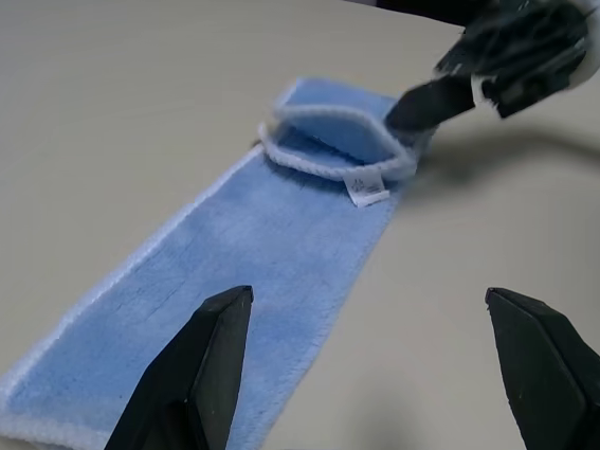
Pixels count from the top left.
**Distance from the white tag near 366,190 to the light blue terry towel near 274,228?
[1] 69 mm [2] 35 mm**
[1]

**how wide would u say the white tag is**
22 mm

